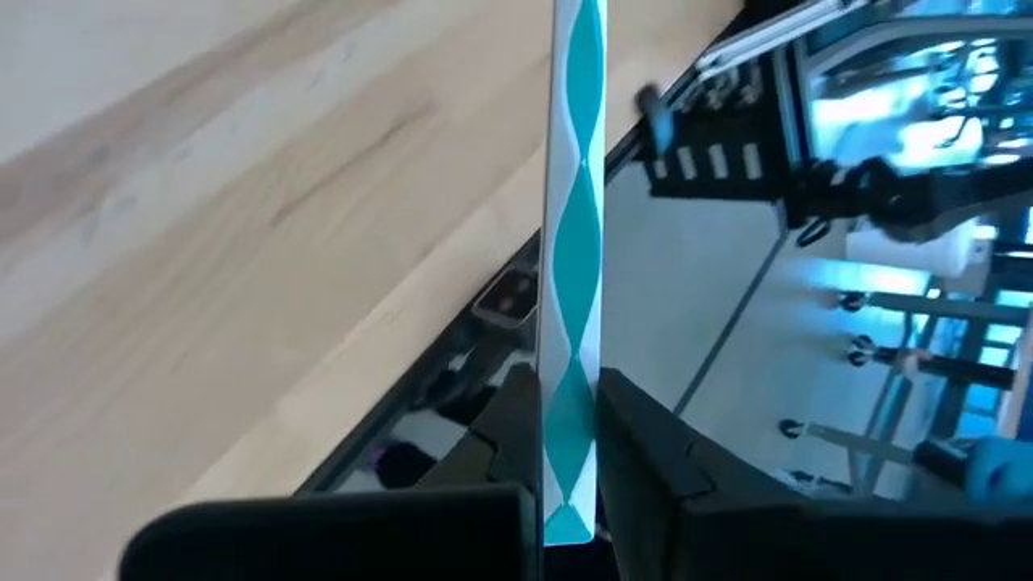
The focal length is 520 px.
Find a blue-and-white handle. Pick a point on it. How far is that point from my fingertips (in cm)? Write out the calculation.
Where the fingertips would meet: pixel (569, 386), depth: about 11.0 cm
Blue-and-white handle: pixel (572, 228), depth: about 8.8 cm
Ahead = object depth - fingertip depth = 8.8 - 11.0 = -2.2 cm
Right of the fingertips: about -0.1 cm
Down from the fingertips: about -3.0 cm
Distance = sqrt(ahead^2 + right^2 + down^2) = sqrt((-2.2)^2 + (-0.1)^2 + (-3.0)^2) = 3.7 cm
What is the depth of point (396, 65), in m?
0.278
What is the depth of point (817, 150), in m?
0.643
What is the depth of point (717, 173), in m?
0.667
